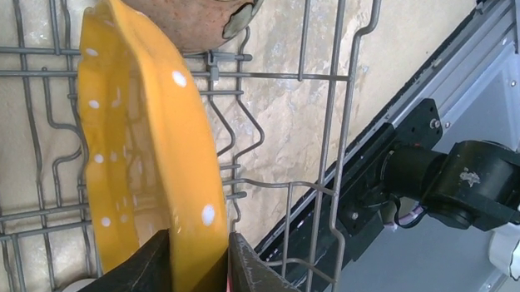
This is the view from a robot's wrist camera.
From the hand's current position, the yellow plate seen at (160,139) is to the left.
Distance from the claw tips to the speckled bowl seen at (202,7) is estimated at 14.9 cm.
